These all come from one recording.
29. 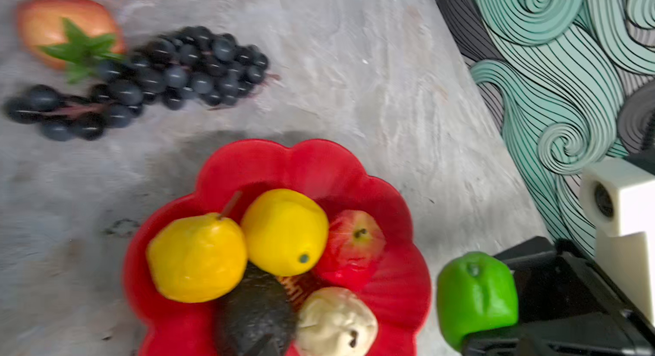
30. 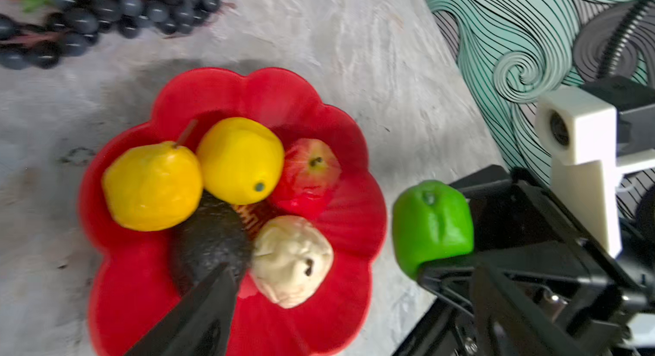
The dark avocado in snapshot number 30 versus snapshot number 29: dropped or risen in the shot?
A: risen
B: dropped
A
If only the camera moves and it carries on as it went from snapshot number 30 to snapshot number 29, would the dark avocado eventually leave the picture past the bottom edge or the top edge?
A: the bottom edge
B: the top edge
A
